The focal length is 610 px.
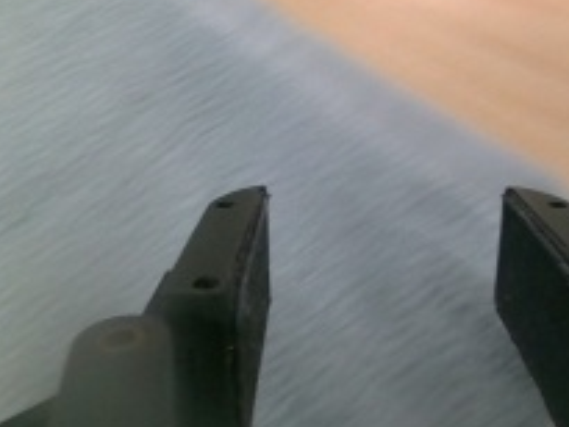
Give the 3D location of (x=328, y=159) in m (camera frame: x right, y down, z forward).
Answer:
(0.012, -0.015, 0.161)

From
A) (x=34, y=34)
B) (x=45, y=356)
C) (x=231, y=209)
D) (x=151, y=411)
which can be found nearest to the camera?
(x=151, y=411)

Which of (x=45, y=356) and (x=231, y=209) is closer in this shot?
(x=231, y=209)

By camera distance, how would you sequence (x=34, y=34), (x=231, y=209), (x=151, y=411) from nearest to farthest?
(x=151, y=411) → (x=231, y=209) → (x=34, y=34)

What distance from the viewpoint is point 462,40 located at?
0.561ft

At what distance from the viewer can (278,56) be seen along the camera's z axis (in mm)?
181

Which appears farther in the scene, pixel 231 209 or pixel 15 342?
pixel 15 342

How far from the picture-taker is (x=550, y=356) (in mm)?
79

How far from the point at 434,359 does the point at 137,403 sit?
3.40 inches

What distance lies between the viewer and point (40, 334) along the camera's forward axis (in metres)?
0.155

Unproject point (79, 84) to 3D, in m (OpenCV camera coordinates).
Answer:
(-0.063, -0.040, 0.191)

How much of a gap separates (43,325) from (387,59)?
0.117 metres

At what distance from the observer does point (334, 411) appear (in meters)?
0.131

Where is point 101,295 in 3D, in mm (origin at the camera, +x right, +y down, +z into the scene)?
(-45, 20, 156)

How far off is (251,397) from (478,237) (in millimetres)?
80

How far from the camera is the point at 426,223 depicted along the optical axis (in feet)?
0.483

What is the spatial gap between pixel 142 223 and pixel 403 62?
86mm

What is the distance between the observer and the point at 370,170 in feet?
0.515

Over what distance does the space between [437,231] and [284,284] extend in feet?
0.129

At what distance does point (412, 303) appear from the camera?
0.139 metres

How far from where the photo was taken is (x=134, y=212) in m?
0.166

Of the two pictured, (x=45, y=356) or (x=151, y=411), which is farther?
(x=45, y=356)

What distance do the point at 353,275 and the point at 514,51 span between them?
8.1 centimetres
